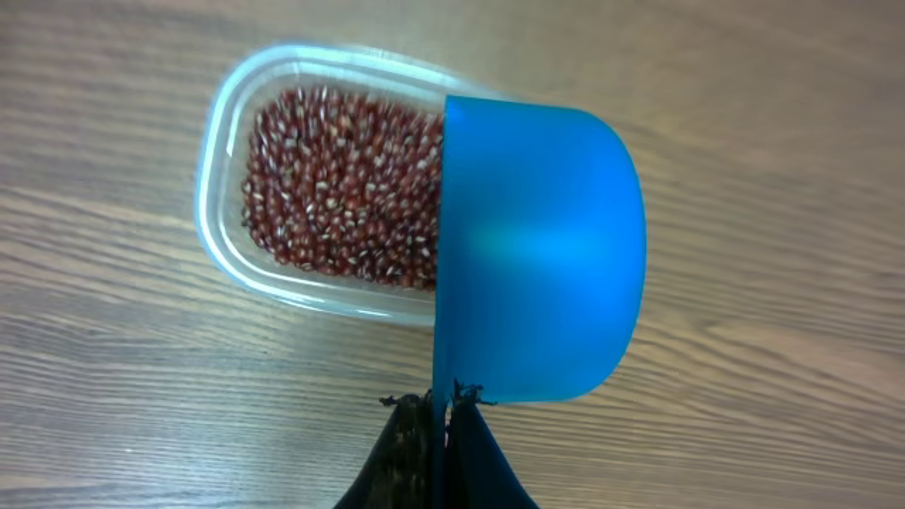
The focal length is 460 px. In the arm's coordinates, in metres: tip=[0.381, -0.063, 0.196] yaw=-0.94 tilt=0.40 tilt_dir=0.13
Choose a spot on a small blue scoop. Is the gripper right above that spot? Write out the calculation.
Small blue scoop: pixel (535, 263)
Spot straight below the gripper: (397, 303)
Error right in the image ≈ 0.018 m
Error up in the image ≈ 0.033 m
Image right, in the arm's axes = (cos(yaw), sin(yaw)) = (cos(-0.94), sin(-0.94)) = (0.590, -0.808)
Image up, in the arm's axes = (-sin(yaw), cos(yaw)) = (0.808, 0.590)
Move = error right * image right + error up * image up = 0.018 * (0.590, -0.808) + 0.033 * (0.808, 0.590) = (0.037, 0.005) m
Goal = tip + move = (0.381, -0.063) + (0.037, 0.005) = (0.418, -0.058) m
Distance to move = sqrt(0.037^2 + 0.005^2) = 0.037 m
Lined up (within 0.02 m)? 0.037 >= 0.02, so no
